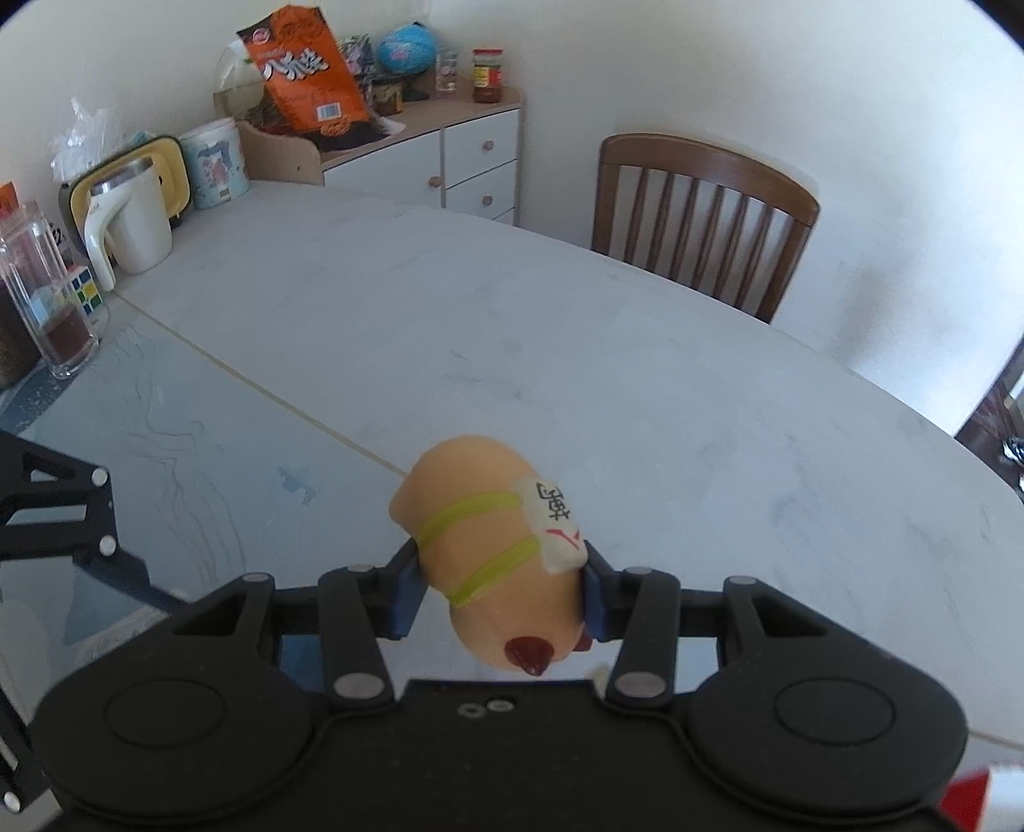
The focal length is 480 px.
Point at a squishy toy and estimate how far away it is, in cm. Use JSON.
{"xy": [496, 551], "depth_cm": 10.8}
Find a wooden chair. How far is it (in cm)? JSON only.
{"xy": [701, 218], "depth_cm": 86.4}
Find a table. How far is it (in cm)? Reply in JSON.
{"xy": [576, 359], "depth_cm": 33.8}
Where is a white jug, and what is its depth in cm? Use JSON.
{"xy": [128, 224], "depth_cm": 38.4}
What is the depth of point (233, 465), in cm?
26.9
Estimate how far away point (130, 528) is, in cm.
23.1
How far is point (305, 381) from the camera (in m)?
0.318
